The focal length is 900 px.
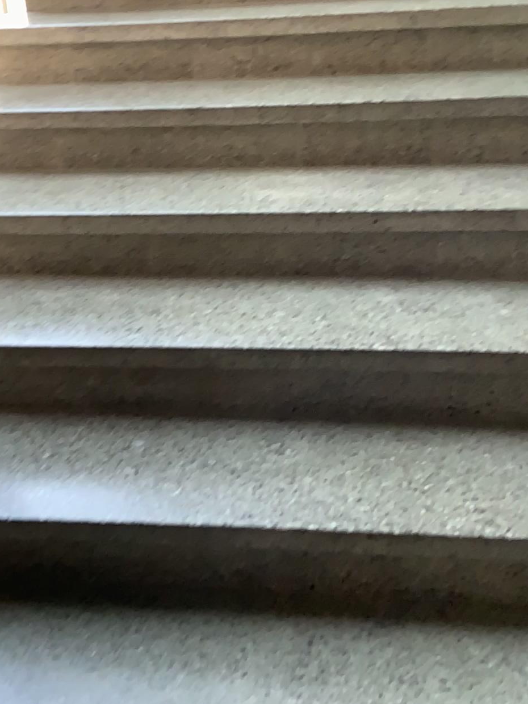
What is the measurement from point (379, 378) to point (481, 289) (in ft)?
0.82

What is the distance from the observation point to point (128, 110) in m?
2.05

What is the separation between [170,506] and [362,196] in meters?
0.73

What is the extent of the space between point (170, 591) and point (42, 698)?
25 centimetres

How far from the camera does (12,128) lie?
2048mm

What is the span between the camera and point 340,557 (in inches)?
56.7

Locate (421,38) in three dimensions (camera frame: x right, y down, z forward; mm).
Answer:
(374, -739, 2088)

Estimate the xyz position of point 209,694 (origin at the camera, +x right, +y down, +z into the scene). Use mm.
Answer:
(-74, 451, 1243)

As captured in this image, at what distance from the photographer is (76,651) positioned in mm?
1304

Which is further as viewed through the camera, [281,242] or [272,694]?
[281,242]

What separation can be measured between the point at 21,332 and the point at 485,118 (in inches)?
42.1

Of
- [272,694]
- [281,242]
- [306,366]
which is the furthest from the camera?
[281,242]

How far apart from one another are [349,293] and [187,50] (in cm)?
82

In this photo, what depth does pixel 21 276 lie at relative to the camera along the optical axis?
1.81 meters

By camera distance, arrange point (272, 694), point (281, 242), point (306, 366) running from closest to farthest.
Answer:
point (272, 694)
point (306, 366)
point (281, 242)

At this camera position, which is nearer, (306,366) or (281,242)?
(306,366)

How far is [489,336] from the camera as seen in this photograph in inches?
61.5

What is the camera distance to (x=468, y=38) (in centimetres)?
207

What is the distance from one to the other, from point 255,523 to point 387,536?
0.21m

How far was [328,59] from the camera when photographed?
6.71 ft

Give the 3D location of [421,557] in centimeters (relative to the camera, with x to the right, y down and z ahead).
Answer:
(24, 31, 144)

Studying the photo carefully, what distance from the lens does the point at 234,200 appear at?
1.81 meters
